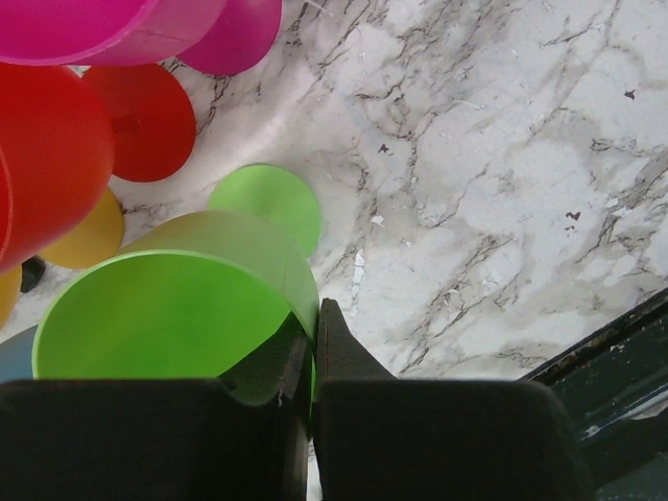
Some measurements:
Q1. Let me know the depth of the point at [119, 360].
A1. Depth: 0.140 meters.

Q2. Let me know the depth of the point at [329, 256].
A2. Depth: 0.285 meters.

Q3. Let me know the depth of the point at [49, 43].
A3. Depth: 0.110 meters.

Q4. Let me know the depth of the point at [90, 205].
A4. Depth: 0.153 meters.

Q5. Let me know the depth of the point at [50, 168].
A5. Depth: 0.117 meters.

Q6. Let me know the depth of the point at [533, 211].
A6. Depth: 0.274 meters.

